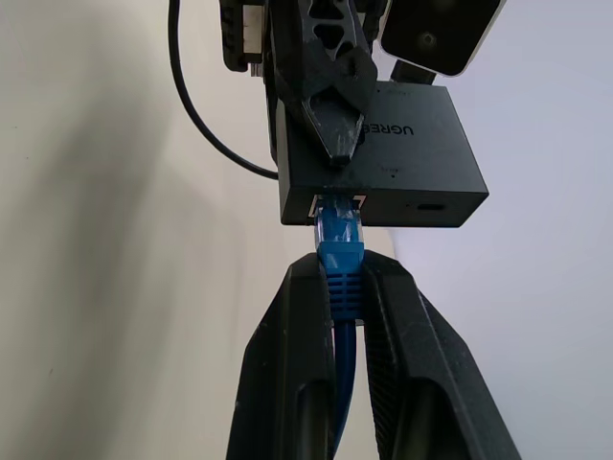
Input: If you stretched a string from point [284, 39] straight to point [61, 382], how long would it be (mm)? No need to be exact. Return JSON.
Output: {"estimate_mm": 159}
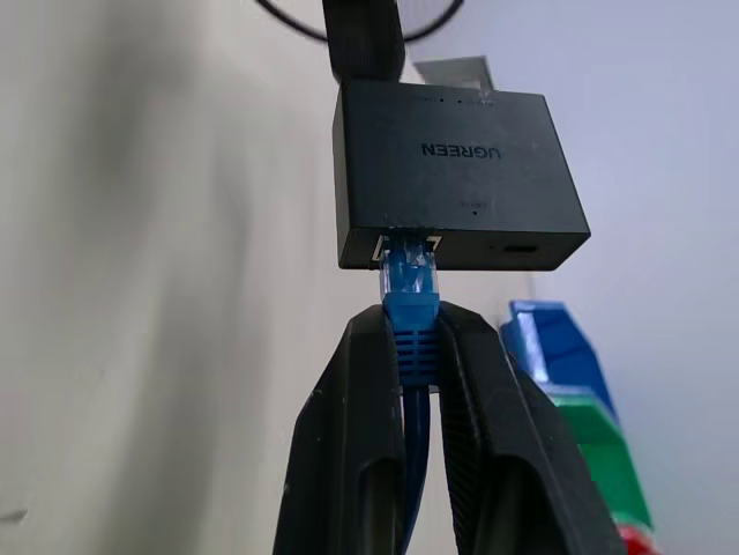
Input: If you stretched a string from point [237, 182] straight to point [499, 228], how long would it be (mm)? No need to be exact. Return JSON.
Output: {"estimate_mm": 180}
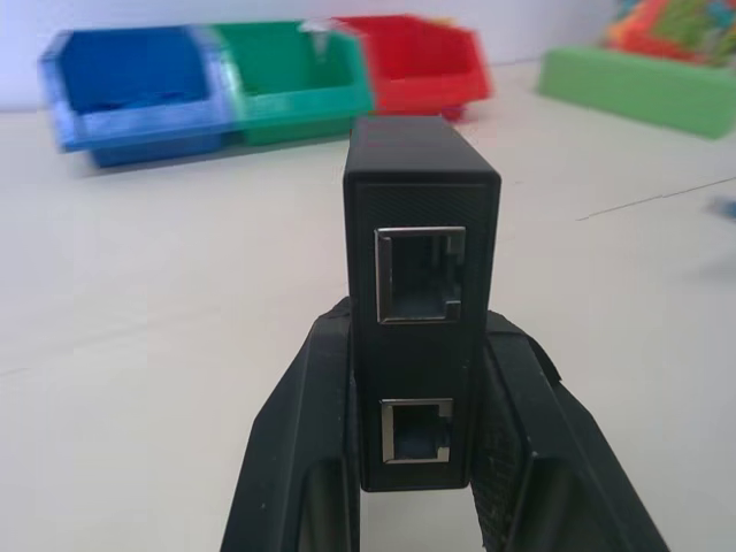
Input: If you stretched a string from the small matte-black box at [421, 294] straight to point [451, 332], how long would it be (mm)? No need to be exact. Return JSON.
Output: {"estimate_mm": 8}
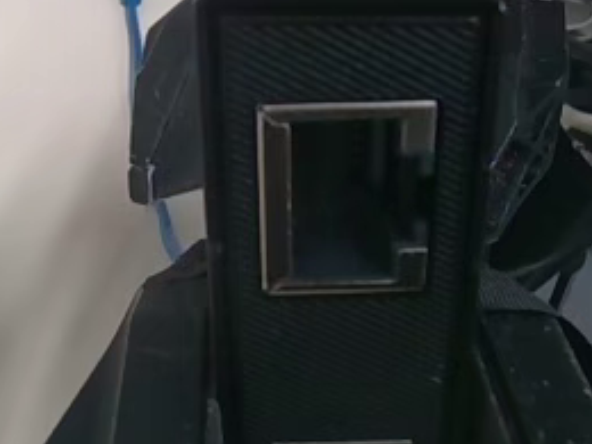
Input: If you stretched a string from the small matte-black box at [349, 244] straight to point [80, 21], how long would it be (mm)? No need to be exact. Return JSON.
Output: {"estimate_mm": 424}
